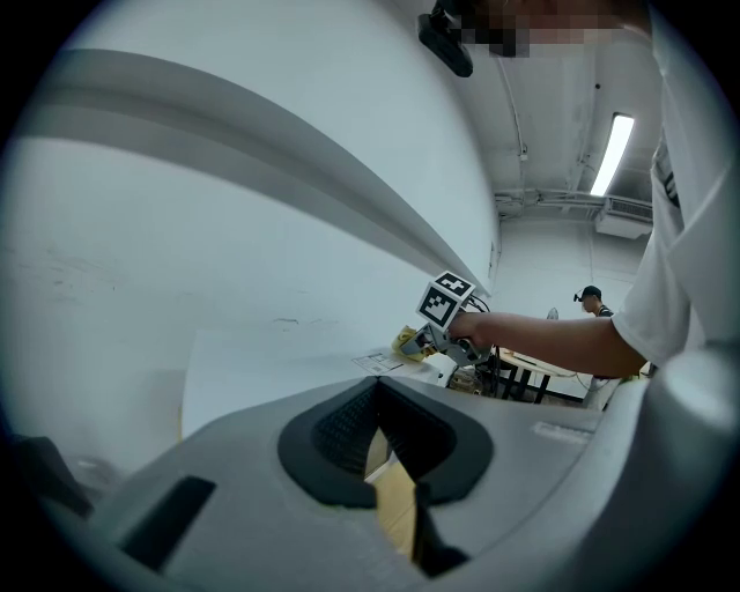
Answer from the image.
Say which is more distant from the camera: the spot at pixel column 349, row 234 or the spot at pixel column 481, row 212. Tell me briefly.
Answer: Probably the spot at pixel column 481, row 212.
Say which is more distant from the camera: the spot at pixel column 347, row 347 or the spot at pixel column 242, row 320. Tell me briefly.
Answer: Probably the spot at pixel column 347, row 347.
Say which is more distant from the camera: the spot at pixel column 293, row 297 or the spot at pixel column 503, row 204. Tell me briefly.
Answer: Probably the spot at pixel column 503, row 204.
